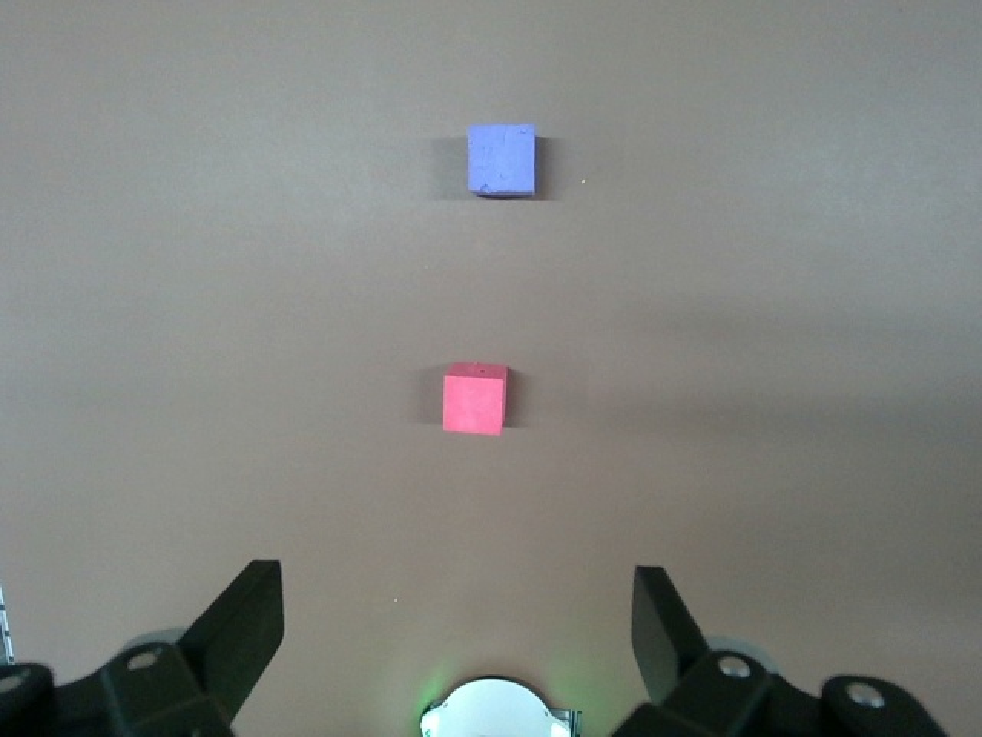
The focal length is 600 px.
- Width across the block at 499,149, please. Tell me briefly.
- Around 61 mm, I'd say.
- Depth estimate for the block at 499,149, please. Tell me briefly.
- Close to 545 mm.
